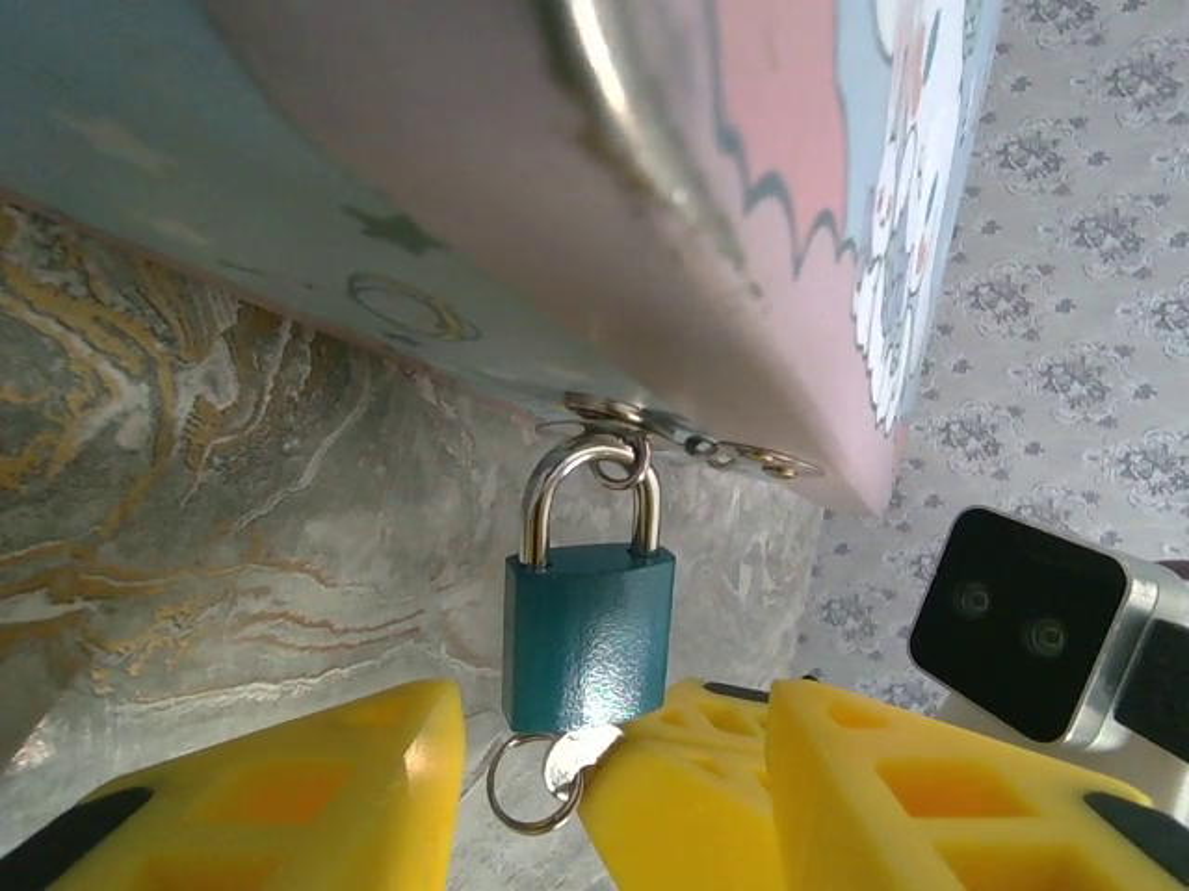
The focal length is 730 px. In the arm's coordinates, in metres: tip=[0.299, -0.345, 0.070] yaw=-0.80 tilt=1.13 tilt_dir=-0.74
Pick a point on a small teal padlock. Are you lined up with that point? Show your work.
Small teal padlock: at (587, 607)
Spot straight below the gripper: (539, 694)
Error right in the picture ≈ 0.008 m
Error up in the picture ≈ 0.010 m
Picture right, in the arm's axes = (cos(yaw), sin(yaw)) = (cos(-0.80), sin(-0.80)) = (0.697, -0.717)
Picture up, in the arm's axes = (-sin(yaw), cos(yaw)) = (0.717, 0.697)
Move = error right × picture right + error up × picture up = 0.008 × (0.697, -0.717) + 0.010 × (0.717, 0.697) = (0.013, 0.001) m
Target = tip + move = (0.299, -0.345) + (0.013, 0.001) = (0.312, -0.344) m
Distance to move = √(0.013² + 0.001²) = 0.013 m
Lined up (within 0.02 m)? 0.013 < 0.02, so yes
